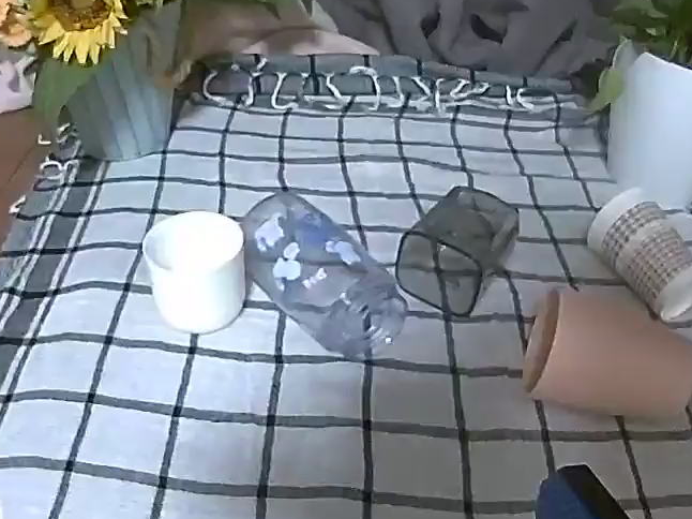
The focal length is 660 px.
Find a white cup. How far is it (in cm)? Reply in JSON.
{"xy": [197, 272], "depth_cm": 42.3}
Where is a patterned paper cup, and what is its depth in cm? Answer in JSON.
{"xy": [645, 251], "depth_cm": 45.4}
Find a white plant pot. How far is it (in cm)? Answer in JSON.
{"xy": [674, 131], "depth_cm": 52.0}
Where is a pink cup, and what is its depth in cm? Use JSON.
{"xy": [607, 356], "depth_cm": 36.2}
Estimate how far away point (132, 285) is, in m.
0.505
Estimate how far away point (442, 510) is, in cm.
35.3
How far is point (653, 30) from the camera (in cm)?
48.7
